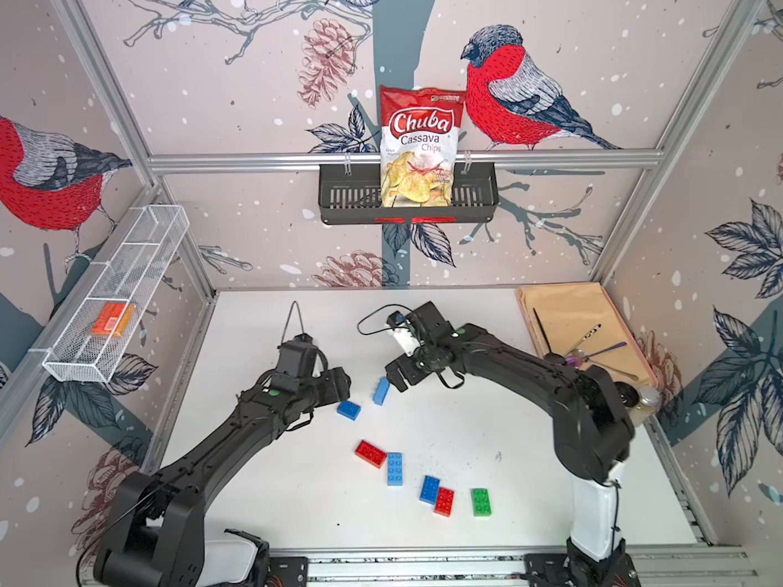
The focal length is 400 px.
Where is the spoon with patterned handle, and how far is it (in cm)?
(591, 332), 110.6 cm
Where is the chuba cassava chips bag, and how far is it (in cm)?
(420, 126), 86.2 cm
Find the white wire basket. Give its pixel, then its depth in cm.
(78, 349), 70.2 cm
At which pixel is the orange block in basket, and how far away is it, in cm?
(112, 320), 72.7 cm
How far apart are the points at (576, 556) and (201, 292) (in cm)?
115.5
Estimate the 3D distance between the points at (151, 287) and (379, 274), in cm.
64.1
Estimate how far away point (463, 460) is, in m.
0.894
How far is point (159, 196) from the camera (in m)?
0.982
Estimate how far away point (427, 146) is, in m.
0.859
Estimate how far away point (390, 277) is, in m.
1.264
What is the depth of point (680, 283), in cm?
92.5
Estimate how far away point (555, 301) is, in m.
1.176
